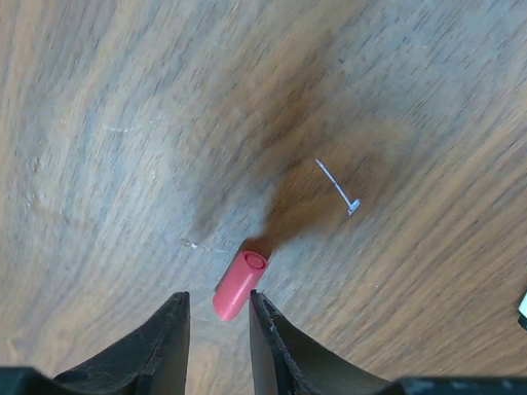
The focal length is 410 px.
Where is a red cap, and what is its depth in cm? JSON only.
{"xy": [245, 273], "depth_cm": 15.3}
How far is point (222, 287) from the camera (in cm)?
16.3
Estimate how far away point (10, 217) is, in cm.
17.2
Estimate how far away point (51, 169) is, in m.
0.154
